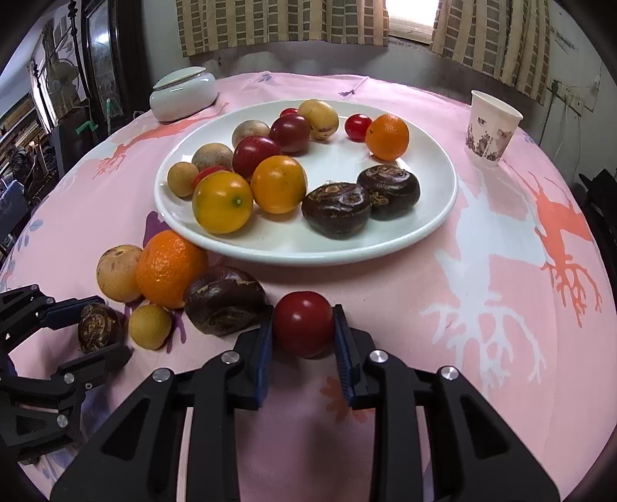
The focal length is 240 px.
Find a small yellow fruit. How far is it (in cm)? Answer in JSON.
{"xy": [149, 326], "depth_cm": 10.5}
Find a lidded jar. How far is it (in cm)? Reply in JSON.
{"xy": [182, 93], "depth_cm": 30.5}
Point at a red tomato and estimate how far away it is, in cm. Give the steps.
Pixel: (304, 323)
Edges: (273, 325), (334, 325)
Apparent size = 334 - 273 = 61 px
Actual size ≈ 2.8 cm
Distance from the camera = focal length × actual size / apparent size = 240 × 2.8 / 61 = 11.0 cm
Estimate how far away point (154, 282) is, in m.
0.108
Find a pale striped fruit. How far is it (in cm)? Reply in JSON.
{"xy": [118, 273], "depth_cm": 11.3}
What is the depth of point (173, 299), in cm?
11.3
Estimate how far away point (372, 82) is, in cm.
38.6
